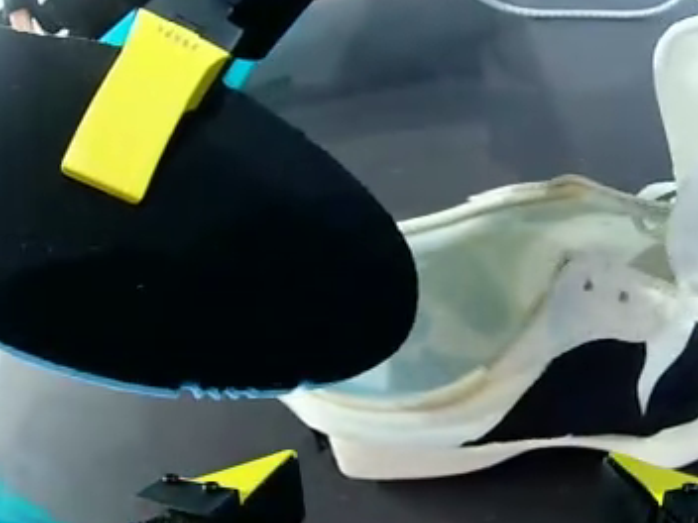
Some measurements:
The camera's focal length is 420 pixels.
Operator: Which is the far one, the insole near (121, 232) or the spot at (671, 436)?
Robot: The spot at (671, 436).
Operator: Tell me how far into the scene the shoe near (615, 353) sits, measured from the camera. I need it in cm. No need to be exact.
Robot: 11 cm.
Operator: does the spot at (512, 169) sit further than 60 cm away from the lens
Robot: No.
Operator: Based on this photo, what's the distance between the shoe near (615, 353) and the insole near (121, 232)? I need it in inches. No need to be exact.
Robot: 5 in.
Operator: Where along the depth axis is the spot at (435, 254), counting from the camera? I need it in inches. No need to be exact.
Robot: 6 in.
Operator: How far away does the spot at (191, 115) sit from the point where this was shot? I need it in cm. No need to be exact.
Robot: 9 cm.
